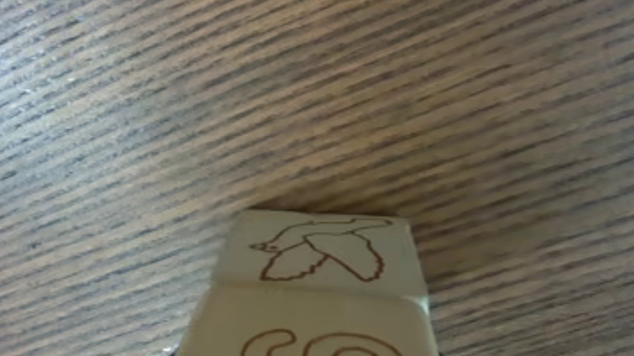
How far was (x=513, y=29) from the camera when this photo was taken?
0.308 feet

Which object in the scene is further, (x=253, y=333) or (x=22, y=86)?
(x=22, y=86)

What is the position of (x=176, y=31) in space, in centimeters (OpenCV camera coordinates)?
(-2.4, -2.5, 9.7)

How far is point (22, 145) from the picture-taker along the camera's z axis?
4.13 inches

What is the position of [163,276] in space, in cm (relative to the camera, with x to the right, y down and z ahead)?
(-3.0, 1.9, 11.2)

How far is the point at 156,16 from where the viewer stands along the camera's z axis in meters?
0.096

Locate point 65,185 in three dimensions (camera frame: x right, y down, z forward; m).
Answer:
(-0.047, 0.001, 0.107)

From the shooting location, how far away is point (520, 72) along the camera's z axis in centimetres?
9.6

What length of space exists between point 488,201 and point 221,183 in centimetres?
4.8

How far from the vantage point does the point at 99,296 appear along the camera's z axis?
0.114 metres

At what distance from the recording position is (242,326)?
7.2 cm

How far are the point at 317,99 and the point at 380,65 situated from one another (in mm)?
12

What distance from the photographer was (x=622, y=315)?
4.34 inches

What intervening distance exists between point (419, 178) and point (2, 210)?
7.8cm

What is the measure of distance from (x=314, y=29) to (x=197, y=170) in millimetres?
33

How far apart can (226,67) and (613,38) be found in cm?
6.4

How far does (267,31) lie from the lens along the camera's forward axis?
0.096m

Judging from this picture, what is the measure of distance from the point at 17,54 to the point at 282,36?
0.047 m

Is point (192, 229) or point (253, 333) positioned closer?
point (253, 333)

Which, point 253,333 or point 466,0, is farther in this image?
point 466,0

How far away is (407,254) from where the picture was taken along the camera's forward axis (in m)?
0.092
